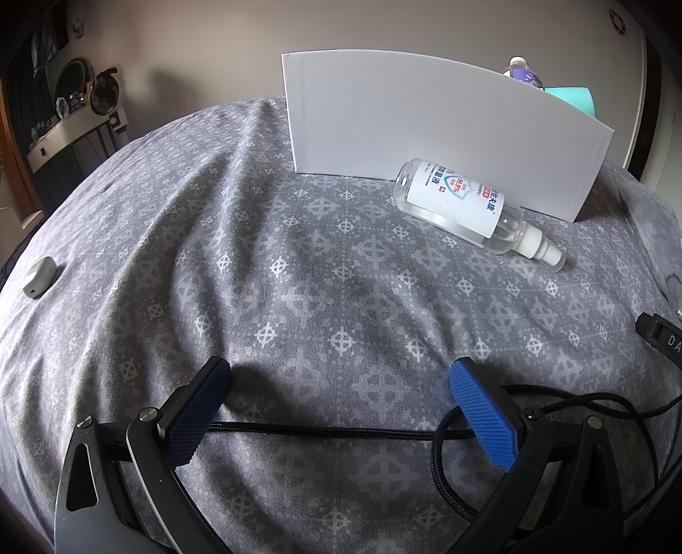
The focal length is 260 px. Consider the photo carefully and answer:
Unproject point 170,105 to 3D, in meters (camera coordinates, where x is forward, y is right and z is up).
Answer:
(0.830, -0.788, 0.820)

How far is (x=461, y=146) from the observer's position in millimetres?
151

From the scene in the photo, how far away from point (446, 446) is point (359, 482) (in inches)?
1.49

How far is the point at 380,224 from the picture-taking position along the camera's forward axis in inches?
6.47

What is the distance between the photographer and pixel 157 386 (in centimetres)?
9.0

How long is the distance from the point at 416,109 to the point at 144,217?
0.228 meters

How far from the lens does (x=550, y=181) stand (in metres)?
0.142

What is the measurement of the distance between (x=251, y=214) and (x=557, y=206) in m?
0.247

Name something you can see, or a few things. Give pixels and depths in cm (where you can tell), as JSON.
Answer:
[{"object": "braided black cable", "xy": [324, 431]}, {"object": "teal cup", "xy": [571, 98]}, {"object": "small grey case", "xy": [39, 277]}, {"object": "cloth", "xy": [256, 256], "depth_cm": 14.6}, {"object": "purple-labelled bottle", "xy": [524, 73]}, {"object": "white box", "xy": [426, 128], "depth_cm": 14.8}]

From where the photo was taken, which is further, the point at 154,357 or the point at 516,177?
the point at 516,177

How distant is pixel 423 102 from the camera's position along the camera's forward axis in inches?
5.28

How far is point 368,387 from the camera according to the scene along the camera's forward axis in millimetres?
99

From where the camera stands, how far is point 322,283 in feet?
0.437

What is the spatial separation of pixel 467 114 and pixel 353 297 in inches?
5.54

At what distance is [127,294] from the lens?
11.1 centimetres

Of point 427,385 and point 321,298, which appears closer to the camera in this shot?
point 427,385

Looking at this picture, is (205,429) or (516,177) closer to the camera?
(205,429)

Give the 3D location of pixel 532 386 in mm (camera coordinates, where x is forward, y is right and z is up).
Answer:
(92, 94, -51)
